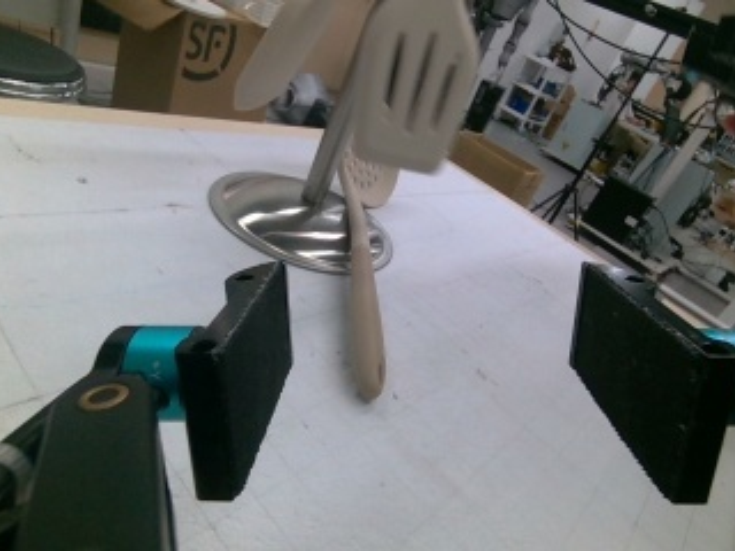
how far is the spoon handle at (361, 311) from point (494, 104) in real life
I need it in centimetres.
455.1 cm
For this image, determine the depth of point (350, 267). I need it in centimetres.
35.2 cm
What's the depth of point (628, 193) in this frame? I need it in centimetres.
288.6 cm
